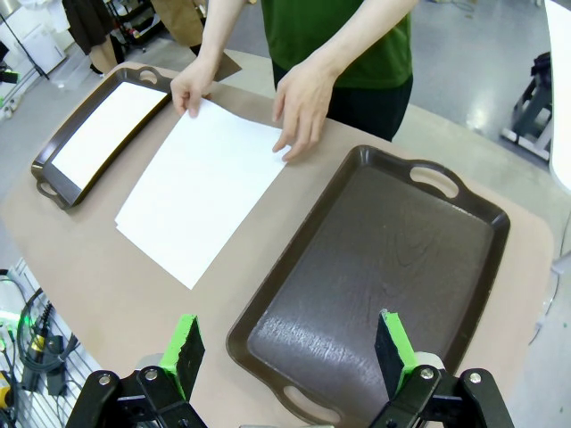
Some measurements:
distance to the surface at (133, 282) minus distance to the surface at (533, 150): -98.9 cm.
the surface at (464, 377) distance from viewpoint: 8.5 cm.
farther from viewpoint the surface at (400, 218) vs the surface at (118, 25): The surface at (118, 25).
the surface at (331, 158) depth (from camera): 53.4 cm.
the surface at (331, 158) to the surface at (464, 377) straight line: 47.9 cm.
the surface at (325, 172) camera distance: 52.3 cm.
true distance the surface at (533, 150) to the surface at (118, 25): 338.4 cm.
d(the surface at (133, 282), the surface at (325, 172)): 37.0 cm.
